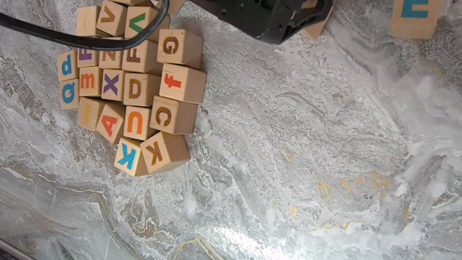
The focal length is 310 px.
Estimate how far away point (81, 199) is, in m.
0.382
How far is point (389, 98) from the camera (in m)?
0.247
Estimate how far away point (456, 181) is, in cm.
22.9
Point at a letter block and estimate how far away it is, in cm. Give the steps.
Pixel: (172, 118)
Edges: (151, 112), (194, 121)
Apparent size = √((194 − 151)² + (121 − 112)²) = 44 px
Real size ≈ 4.1 cm
Depth = focal length × real size / apparent size = 310 × 4.1 / 44 = 28.9 cm
